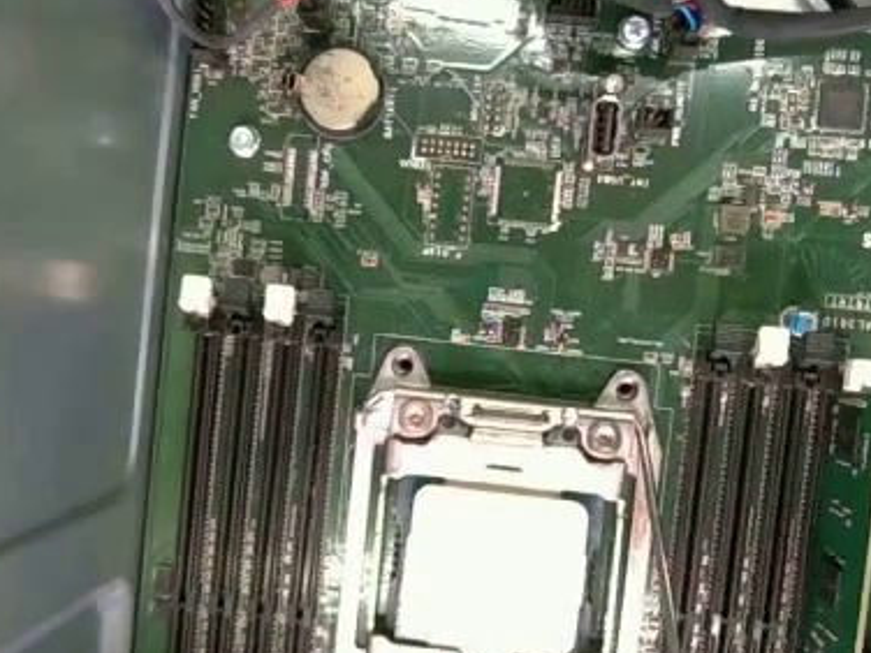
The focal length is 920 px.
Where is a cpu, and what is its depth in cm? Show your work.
Pixel: (496, 563)
Edges: (402, 565), (584, 586)
Size in the image = √((584 - 402)² + (586 - 565)²) = 183 px
Actual size ≈ 4.4 cm
Distance = focal length · actual size / size in the image = 920 · 4.4 / 183 = 22.1 cm
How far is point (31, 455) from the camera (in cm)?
18.0
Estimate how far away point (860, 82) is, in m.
0.222
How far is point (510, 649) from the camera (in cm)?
22.4
